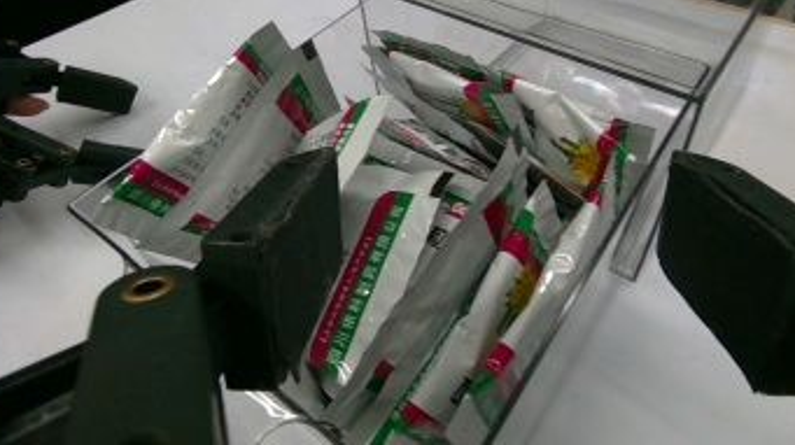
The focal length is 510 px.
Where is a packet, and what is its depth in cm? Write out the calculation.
Pixel: (388, 199)
Endpoints: (319, 383), (401, 172)
Apparent span = √((401 - 319)² + (383 - 172)²) = 226 px
Physical span ≈ 6.8 cm
Depth = focal length · physical span / apparent span = 510 · 6.8 / 226 = 15.3 cm
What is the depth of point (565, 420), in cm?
19.7
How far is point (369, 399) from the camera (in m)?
0.116
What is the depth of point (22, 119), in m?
0.343
